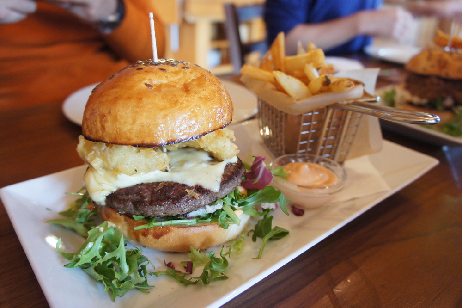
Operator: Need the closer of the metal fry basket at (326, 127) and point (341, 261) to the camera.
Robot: Closer: point (341, 261)
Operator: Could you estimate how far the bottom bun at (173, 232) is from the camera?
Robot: 24.0cm or so.
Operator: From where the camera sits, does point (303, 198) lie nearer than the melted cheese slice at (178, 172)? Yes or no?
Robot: no
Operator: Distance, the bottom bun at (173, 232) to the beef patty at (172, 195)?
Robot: roughly 2.6cm
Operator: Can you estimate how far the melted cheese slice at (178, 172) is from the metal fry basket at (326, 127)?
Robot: About 15.9cm apart.
